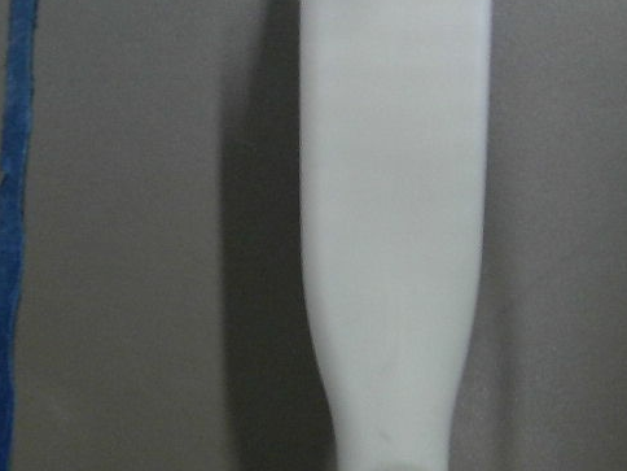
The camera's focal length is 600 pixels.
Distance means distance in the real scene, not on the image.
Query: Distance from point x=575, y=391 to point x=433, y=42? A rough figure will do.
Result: Approx. 149 mm.
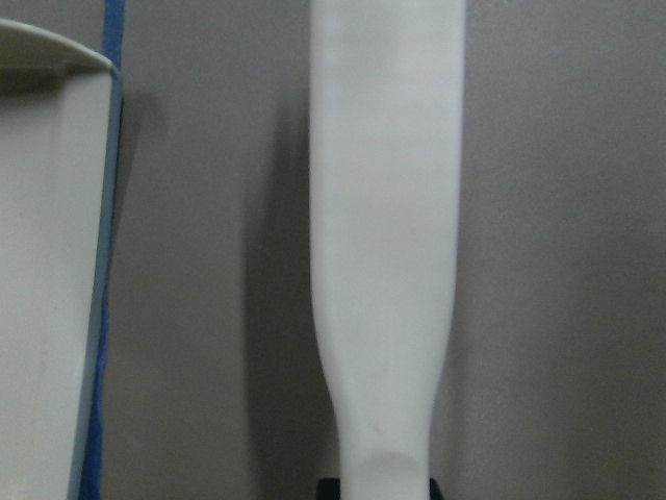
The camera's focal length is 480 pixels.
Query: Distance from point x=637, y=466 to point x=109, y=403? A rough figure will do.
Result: Approx. 253 mm.
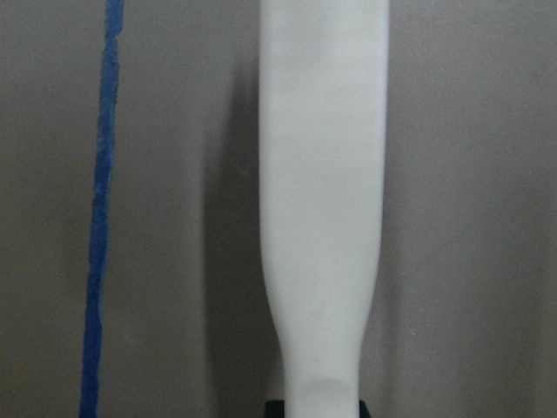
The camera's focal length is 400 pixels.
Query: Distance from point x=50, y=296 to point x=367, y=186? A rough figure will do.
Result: Approx. 189 mm.
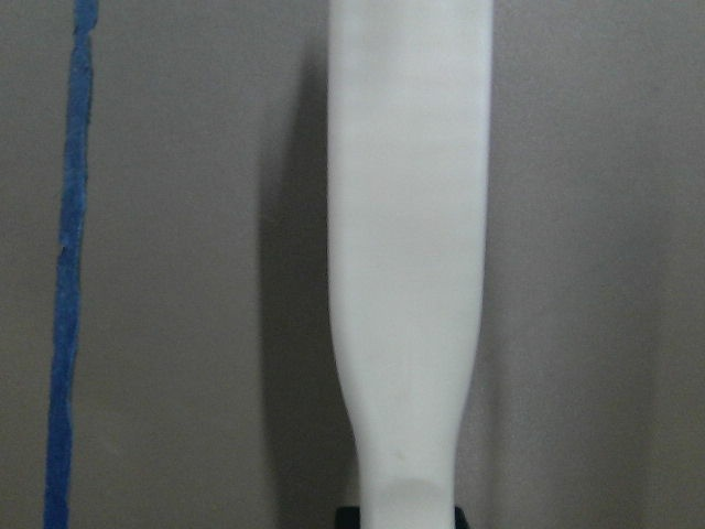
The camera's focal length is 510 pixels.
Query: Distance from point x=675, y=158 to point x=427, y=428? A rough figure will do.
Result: Approx. 170 mm.
